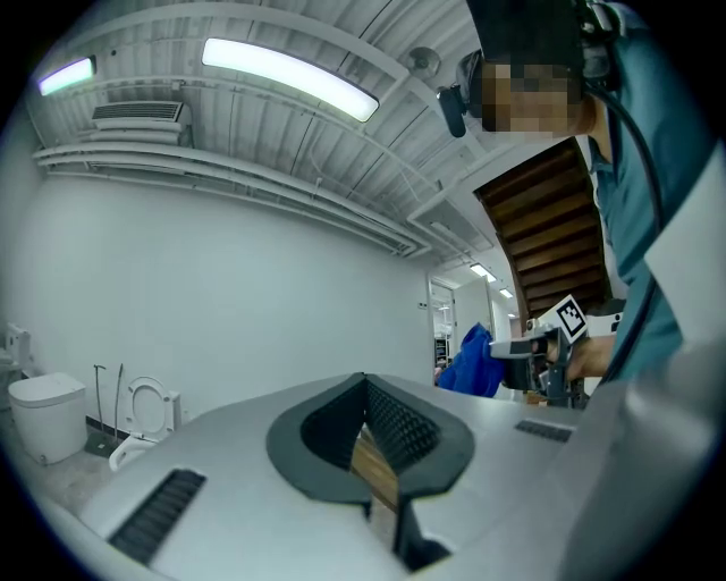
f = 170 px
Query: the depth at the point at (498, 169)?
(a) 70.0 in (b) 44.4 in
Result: (b) 44.4 in
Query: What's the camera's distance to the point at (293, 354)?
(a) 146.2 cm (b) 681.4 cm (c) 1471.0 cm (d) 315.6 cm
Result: (a) 146.2 cm
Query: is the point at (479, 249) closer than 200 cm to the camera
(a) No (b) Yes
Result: (a) No
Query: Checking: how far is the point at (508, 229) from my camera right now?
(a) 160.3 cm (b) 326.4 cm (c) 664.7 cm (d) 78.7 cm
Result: (a) 160.3 cm
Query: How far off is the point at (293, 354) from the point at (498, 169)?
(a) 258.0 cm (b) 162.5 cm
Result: (a) 258.0 cm
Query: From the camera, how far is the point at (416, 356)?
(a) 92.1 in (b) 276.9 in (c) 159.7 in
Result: (a) 92.1 in
